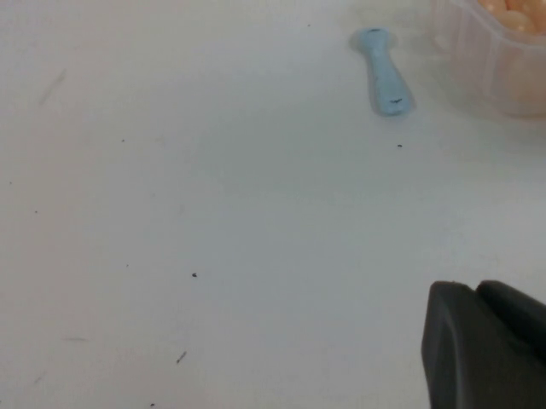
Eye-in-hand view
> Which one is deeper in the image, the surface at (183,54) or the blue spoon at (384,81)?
The surface at (183,54) is deeper.
